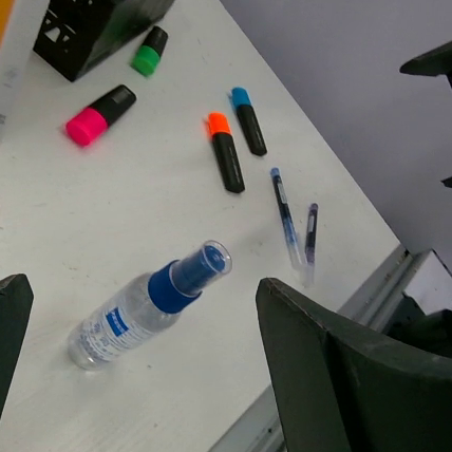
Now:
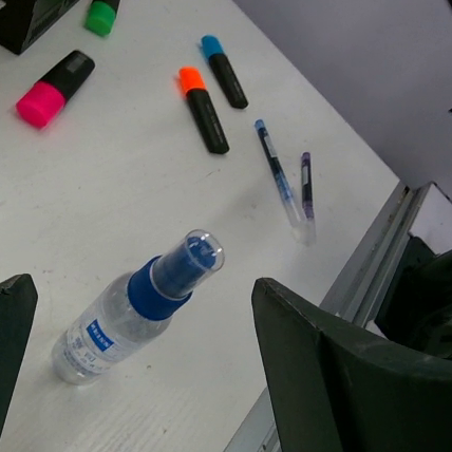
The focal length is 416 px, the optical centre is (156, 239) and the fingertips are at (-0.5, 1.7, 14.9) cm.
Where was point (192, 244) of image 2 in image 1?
[208, 249]
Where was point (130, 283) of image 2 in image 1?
[151, 279]
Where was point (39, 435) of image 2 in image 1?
[48, 406]
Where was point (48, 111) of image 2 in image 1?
[92, 133]
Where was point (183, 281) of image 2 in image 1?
[196, 280]
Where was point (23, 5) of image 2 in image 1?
[85, 42]
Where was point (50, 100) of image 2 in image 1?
[94, 124]
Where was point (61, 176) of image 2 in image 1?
[95, 190]
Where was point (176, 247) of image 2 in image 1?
[193, 253]
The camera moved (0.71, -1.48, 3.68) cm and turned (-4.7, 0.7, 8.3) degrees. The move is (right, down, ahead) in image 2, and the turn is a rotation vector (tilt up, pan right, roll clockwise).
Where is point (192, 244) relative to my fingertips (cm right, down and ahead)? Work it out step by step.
Match in image 1: (208, 249)
Lens distortion: small
Corrected for the turn = (208, 249) rotated by (4.7, -0.7, -8.3) degrees = (201, 208)
Shift in y = 208 − 244 = -36 px
Pixels from centre = 208 − 239 = -31 px
Depth = (focal length × move down − pixels from centre × move ahead) ÷ shift = (416 × (-1.48) − (-31) × 3.68) ÷ (-36) = (-615.68 − (-114.08)) ÷ (-36) = -501.6 ÷ (-36) = 13.9 cm
Right of the camera = (x − centre x) × depth ÷ focal length = (192 − 156) × 13.9 ÷ 416 = 1.2 cm
Down from the camera = (y − centre y) × depth ÷ focal length = (244 − 239) × 13.9 ÷ 416 = 0.2 cm
From the fingertips = (right, down, depth) − fingertips = (1.2, 0.2, 13.9) − (-0.5, 1.7, 14.9) = (1.7, -1.5, -1.0) cm
Between the fingers? maybe
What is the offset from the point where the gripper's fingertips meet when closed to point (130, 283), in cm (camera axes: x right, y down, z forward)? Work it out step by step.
Match in image 1: (151, 279)
Lens distortion: small
Corrected for the turn = (151, 279) rotated by (4.7, -0.7, -8.3) degrees = (149, 246)
Shift in y = 246 − 283 = -37 px
Pixels from centre = 246 − 239 = 7 px
Depth = (focal length × move down − pixels from centre × move ahead) ÷ shift = (416 × (-1.48) − 7 × 3.68) ÷ (-37) = (-615.68 − 25.76) ÷ (-37) = -641.44 ÷ (-37) = 17.3 cm
Right of the camera = (x − centre x) × depth ÷ focal length = (130 − 156) × 17.3 ÷ 416 = -1.1 cm
Down from the camera = (y − centre y) × depth ÷ focal length = (283 − 239) × 17.3 ÷ 416 = 1.8 cm
From the fingertips = (right, down, depth) − fingertips = (-1.1, 1.8, 17.3) − (-0.5, 1.7, 14.9) = (-0.6, 0.1, 2.4) cm
Between the fingers? no
